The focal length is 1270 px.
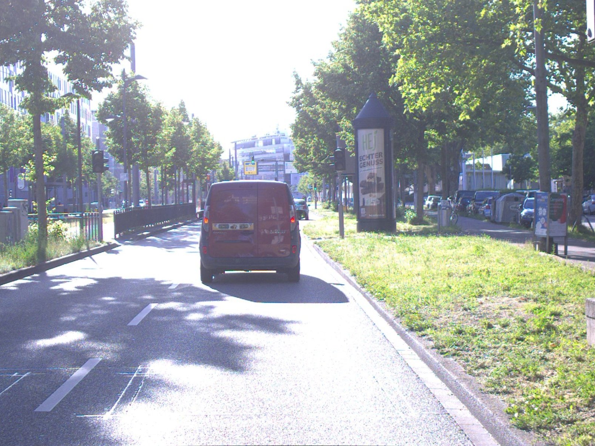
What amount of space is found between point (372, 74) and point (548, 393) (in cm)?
4328

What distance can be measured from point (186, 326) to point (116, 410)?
5652 mm

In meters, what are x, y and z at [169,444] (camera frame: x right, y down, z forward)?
(-0.78, 1.35, 7.77)

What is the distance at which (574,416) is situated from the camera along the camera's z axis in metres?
7.94

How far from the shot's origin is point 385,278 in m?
20.4

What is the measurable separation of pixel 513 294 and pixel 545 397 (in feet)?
25.9

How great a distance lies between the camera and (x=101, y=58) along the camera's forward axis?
112ft

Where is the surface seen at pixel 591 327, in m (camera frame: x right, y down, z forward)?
(2.86, 1.01, 12.44)

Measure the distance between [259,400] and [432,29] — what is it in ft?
96.4

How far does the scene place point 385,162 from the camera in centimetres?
4849

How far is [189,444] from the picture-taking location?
7857 millimetres

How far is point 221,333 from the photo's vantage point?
45.4ft

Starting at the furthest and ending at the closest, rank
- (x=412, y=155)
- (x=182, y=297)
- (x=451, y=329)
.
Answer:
(x=412, y=155)
(x=182, y=297)
(x=451, y=329)

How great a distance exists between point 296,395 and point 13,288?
40.6ft

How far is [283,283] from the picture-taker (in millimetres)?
21802

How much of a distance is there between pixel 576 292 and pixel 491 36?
2040cm

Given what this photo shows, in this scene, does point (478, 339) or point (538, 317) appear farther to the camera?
point (538, 317)

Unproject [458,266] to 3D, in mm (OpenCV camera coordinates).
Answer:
(2804, 752, 22224)

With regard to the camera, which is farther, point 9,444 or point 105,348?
point 105,348

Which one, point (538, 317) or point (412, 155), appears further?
point (412, 155)

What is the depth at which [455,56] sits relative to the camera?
32923 millimetres

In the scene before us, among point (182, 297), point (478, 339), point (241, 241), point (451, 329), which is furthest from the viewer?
point (241, 241)

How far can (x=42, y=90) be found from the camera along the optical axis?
110 ft
